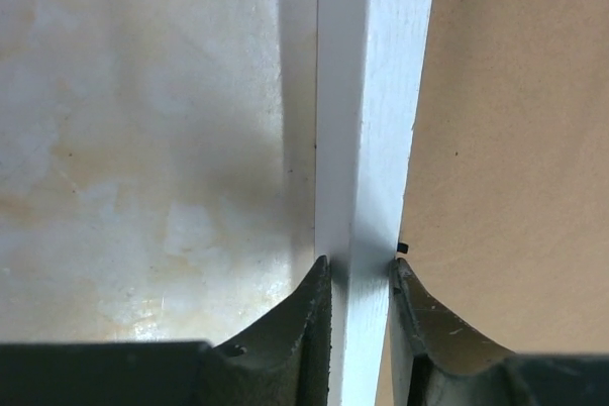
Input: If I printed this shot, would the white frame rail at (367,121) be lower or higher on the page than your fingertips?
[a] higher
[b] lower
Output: [a]
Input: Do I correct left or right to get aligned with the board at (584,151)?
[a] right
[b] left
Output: [a]
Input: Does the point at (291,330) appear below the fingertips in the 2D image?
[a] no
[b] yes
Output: [b]
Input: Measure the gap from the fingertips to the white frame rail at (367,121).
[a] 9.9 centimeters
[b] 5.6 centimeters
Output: [b]
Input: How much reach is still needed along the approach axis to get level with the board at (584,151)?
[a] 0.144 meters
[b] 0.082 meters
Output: [b]
